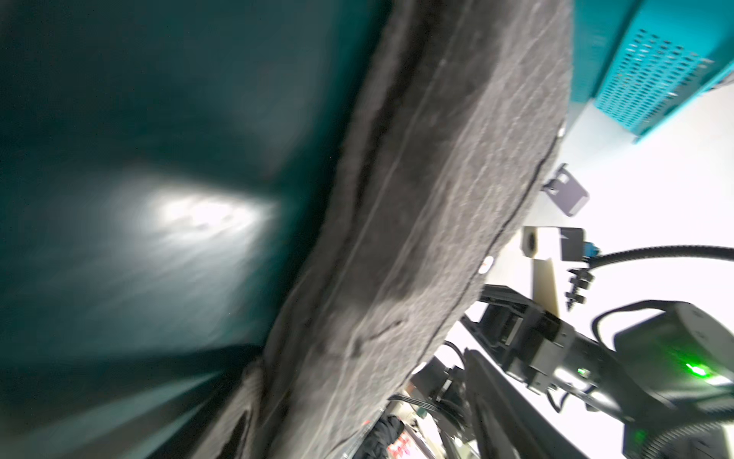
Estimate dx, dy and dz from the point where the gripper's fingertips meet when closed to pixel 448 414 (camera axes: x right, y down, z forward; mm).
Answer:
(139, 236, 320)

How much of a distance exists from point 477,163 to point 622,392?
30.7 cm

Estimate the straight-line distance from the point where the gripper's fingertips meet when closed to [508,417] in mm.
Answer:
48

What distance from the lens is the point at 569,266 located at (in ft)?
0.879

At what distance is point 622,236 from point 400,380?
639mm

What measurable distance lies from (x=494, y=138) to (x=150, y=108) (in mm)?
77

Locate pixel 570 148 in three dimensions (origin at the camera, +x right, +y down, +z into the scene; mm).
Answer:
(440, -150, 544)

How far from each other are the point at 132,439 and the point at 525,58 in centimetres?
13.0

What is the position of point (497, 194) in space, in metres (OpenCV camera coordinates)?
(0.052, -0.011, 0.100)

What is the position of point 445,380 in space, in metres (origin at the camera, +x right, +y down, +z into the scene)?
(0.148, 0.262, 0.461)

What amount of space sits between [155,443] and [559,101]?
167 mm

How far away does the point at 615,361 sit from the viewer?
24.2 cm

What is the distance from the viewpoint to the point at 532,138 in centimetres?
9.8

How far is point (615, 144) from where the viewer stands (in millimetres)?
508

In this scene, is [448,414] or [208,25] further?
[448,414]

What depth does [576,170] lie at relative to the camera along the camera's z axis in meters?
0.544

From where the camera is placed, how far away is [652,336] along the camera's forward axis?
0.739 ft

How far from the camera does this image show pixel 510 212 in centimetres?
13.1

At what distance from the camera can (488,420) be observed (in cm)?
7.4

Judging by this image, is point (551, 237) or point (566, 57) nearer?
point (566, 57)

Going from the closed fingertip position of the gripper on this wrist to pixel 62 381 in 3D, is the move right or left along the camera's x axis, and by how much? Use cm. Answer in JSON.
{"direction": "left", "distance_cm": 4.9}

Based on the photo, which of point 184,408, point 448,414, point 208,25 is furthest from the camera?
point 448,414

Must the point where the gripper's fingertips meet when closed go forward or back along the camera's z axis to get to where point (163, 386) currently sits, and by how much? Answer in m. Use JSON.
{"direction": "back", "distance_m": 0.035}

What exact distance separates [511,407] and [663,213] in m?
0.685

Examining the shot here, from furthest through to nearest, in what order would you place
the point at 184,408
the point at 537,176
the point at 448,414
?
the point at 448,414 > the point at 537,176 > the point at 184,408

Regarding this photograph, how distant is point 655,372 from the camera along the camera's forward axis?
214mm

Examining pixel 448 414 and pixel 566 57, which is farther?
pixel 448 414
